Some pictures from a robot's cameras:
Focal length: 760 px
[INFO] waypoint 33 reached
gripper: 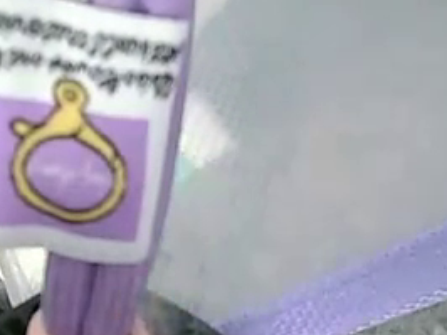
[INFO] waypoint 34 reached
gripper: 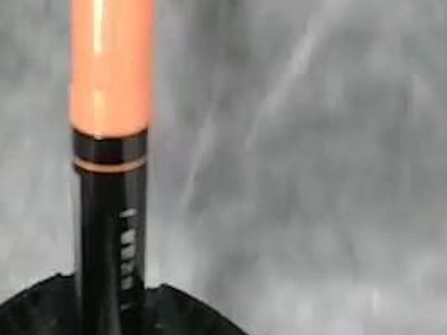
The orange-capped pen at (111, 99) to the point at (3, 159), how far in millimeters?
56 mm.
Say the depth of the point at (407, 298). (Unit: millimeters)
160 mm.
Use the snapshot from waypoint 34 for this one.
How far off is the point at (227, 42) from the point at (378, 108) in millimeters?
29 mm.
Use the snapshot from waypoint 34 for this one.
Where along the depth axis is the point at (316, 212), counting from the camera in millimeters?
147 mm.
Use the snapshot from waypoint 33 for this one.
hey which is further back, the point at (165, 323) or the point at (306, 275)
The point at (306, 275).
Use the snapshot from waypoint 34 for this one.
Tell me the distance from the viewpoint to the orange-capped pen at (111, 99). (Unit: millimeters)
89 mm.
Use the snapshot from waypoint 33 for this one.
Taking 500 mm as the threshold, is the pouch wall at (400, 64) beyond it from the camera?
Nope.
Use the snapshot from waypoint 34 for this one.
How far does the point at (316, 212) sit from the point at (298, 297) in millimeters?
22 mm.
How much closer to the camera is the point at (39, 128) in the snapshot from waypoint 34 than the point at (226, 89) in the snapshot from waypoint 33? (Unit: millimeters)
101 mm.
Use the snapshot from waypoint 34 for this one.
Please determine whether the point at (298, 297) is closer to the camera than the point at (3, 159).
Nope.
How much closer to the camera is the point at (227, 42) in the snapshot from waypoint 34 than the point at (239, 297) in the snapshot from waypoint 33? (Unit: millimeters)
119 mm.
